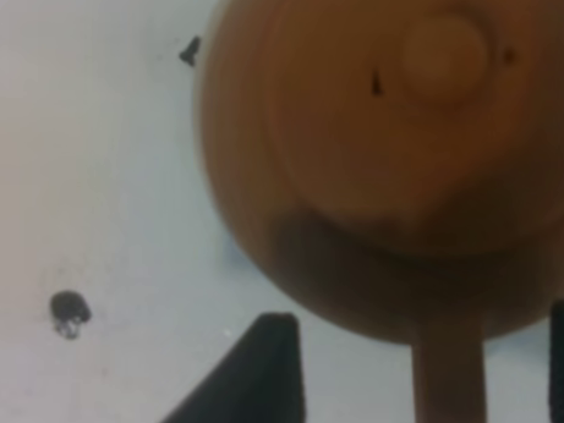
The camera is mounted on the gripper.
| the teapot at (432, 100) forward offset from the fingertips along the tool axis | 6.1 centimetres |
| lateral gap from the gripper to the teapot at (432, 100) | right by 0.6 centimetres |
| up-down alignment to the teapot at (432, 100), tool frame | up by 2.1 centimetres |
